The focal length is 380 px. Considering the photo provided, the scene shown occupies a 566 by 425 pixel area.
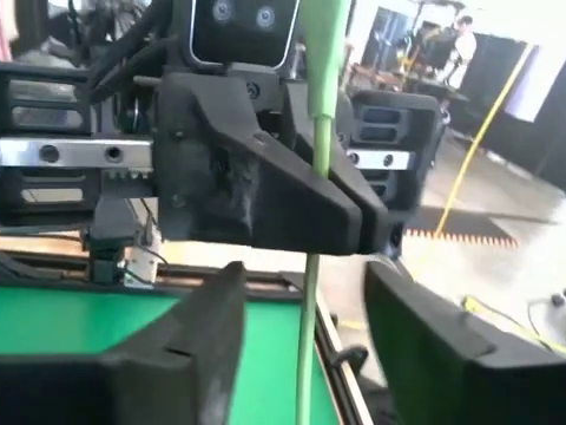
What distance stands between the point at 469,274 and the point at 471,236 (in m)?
0.731

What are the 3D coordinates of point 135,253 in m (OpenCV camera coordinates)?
(-0.266, 0.073, 0.676)

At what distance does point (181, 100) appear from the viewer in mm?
134

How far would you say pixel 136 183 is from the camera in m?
0.158

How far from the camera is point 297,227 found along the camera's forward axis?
0.108 m

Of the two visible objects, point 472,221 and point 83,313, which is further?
point 472,221

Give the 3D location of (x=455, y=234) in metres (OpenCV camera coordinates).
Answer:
(1.554, 0.196, 3.482)

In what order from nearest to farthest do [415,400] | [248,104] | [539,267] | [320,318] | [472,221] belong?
[415,400] → [248,104] → [320,318] → [539,267] → [472,221]

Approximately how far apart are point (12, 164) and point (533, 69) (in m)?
6.262

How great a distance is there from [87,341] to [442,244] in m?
3.148

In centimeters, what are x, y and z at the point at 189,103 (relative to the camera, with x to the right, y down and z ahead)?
(-3.3, -3.9, 13.4)

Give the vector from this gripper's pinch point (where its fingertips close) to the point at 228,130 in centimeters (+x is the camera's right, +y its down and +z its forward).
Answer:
(-2.5, -4.6, 1.2)

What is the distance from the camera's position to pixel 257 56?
0.180 metres

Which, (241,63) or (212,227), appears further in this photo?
(241,63)

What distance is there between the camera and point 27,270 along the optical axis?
601mm

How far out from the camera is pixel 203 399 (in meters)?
0.065

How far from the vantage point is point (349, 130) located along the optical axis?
0.611ft

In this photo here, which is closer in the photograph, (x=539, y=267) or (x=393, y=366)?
(x=393, y=366)

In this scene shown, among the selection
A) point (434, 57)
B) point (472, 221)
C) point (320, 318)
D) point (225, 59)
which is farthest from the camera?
point (434, 57)

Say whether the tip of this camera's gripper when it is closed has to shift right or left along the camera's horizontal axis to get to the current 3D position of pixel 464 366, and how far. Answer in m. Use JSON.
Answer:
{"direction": "right", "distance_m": 0.022}

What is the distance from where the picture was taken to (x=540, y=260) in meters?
3.376

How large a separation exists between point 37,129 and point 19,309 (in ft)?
1.830

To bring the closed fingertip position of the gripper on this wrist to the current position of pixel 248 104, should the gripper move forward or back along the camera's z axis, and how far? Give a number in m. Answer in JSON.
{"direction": "forward", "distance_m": 0.026}

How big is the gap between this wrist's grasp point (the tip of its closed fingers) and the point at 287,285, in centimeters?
66.9

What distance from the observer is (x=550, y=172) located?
518.3 centimetres

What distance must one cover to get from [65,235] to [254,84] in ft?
2.313

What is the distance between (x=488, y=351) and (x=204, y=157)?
10.9 centimetres
